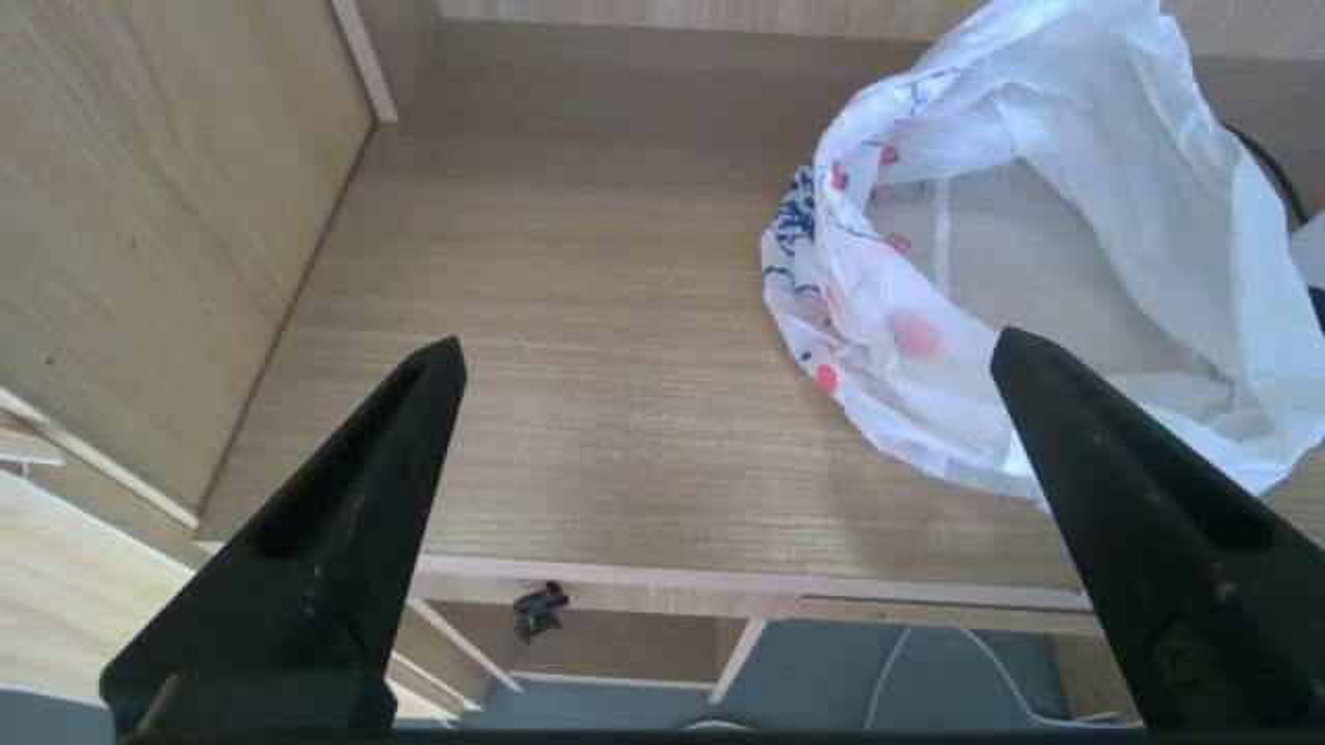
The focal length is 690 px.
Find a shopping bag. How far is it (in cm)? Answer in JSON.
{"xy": [1036, 247], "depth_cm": 42.9}
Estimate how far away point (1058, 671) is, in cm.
91.8
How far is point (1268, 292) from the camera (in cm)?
31.7
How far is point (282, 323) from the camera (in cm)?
38.3
